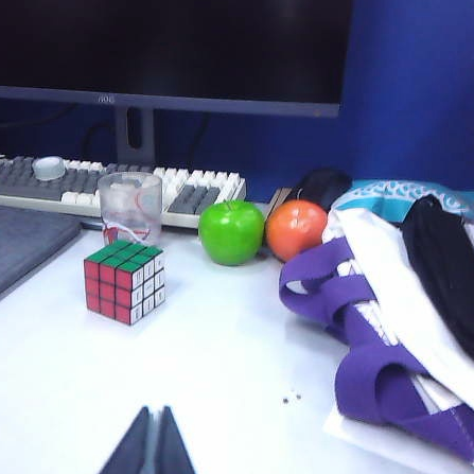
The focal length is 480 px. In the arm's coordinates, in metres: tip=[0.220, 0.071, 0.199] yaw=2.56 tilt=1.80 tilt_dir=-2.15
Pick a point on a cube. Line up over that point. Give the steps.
Cube: pixel (124, 274)
Where the gripper would land: below the picture
Offset right in the picture ≈ -0.061 m
Offset up in the picture ≈ 0.321 m
Picture right, in the arm's axes = (cos(yaw), sin(yaw)) = (cos(2.56), sin(2.56)) = (-0.836, 0.549)
Picture up, in the arm's axes = (-sin(yaw), cos(yaw)) = (-0.549, -0.836)
Move = offset right * picture right + offset up * picture up = -0.061 * (-0.836, 0.549) + 0.321 * (-0.549, -0.836) = (-0.125, -0.302) m
New position = tip + move = (0.220, 0.071) + (-0.125, -0.302) = (0.095, -0.231) m
Distance to move = sqrt((-0.125)^2 + (-0.302)^2) = 0.327 m
Lined up already (within 0.02 m)? 0.327 >= 0.02, so no
